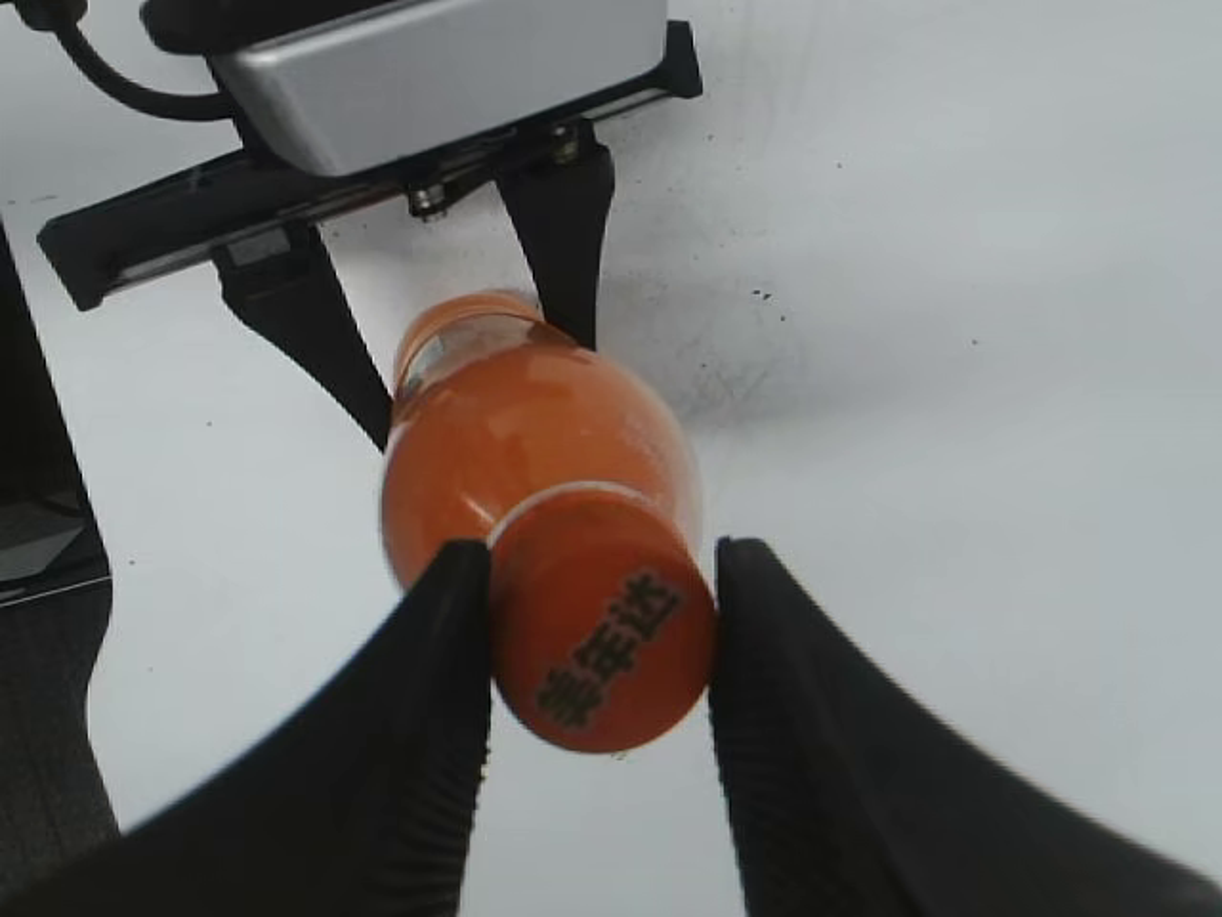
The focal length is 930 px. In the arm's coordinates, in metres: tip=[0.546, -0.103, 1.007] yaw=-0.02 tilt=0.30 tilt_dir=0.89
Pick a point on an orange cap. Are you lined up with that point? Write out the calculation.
Orange cap: at (602, 640)
Where the gripper would land: (606, 620)
Error right in the image ≈ -0.003 m
Error up in the image ≈ 0.003 m
Image right, in the arm's axes = (cos(yaw), sin(yaw)) = (cos(-0.02), sin(-0.02)) = (1.000, -0.020)
Image up, in the arm's axes = (-sin(yaw), cos(yaw)) = (0.020, 1.000)
Move = error right · image right + error up · image up = -0.003 · (1.000, -0.020) + 0.003 · (0.020, 1.000) = (-0.003, 0.003) m
New position = tip + move = (0.546, -0.103) + (-0.003, 0.003) = (0.543, -0.100) m
Distance to move = √((-0.003)² + 0.003²) = 0.004 m
Lined up (within 0.02 m)? 0.004 < 0.02, so yes
